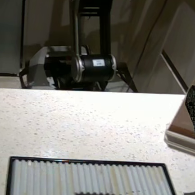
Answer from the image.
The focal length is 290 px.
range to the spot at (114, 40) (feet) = 6.3
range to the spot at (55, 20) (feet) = 6.0
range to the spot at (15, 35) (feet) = 6.0
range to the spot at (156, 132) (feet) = 1.7
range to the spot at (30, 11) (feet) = 5.7
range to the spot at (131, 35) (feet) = 6.3
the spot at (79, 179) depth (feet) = 0.7
